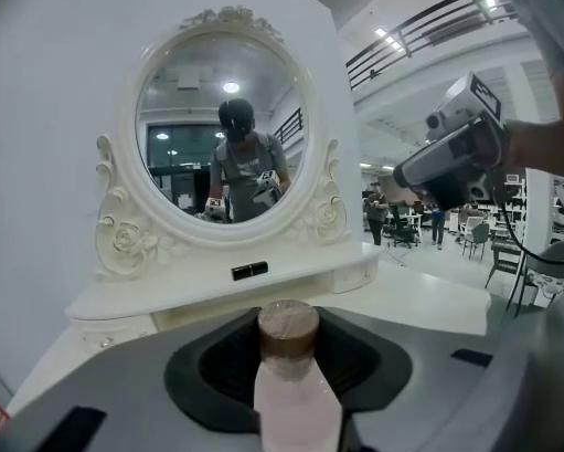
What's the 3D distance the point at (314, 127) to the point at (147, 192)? 0.457 m
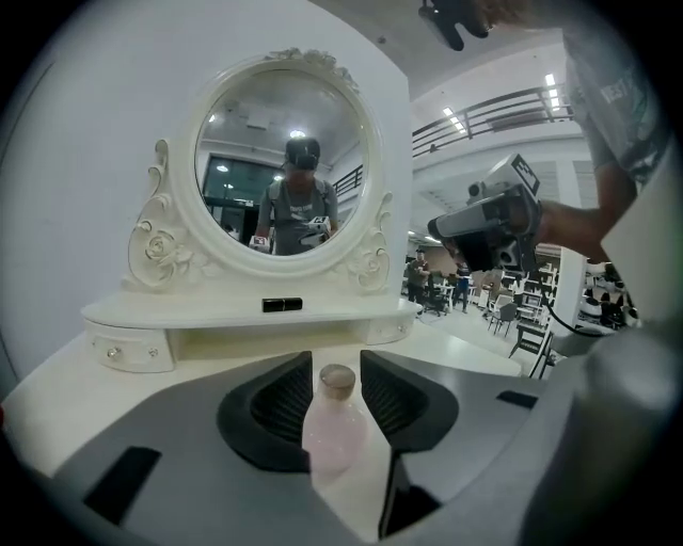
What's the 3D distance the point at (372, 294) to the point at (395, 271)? 0.133 m
